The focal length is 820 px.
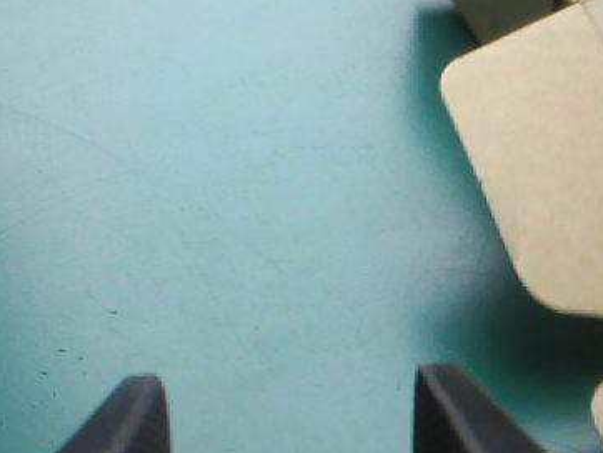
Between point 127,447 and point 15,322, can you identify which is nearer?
point 127,447

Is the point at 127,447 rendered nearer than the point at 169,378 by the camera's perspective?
Yes

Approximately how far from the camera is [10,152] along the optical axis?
476 millimetres

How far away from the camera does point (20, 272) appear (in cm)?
41.0

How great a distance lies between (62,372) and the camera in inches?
14.45

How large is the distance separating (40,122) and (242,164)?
0.131m

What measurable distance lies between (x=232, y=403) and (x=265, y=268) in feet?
0.258

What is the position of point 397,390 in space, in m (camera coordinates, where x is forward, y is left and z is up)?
(0.360, -0.041, -0.071)

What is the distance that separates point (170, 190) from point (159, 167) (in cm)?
2.1

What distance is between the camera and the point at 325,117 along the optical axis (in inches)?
19.57

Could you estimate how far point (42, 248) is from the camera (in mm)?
421

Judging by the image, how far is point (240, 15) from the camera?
1.902 feet

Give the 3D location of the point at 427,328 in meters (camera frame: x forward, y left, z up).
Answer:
(0.384, -0.058, -0.047)

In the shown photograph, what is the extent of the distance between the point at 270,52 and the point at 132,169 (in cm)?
14.0

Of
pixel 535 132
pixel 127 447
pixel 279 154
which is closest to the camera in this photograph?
pixel 127 447

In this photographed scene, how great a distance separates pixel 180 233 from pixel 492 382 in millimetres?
172

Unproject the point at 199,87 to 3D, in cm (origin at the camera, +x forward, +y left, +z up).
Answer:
(51.9, 6.5, 8.8)

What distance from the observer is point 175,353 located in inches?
14.73

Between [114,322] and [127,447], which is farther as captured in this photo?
[114,322]

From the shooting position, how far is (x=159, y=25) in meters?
0.572

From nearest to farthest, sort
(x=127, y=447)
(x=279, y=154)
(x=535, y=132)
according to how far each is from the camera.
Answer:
1. (x=127, y=447)
2. (x=535, y=132)
3. (x=279, y=154)

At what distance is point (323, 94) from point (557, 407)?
0.244 meters

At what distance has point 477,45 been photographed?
1.813 feet
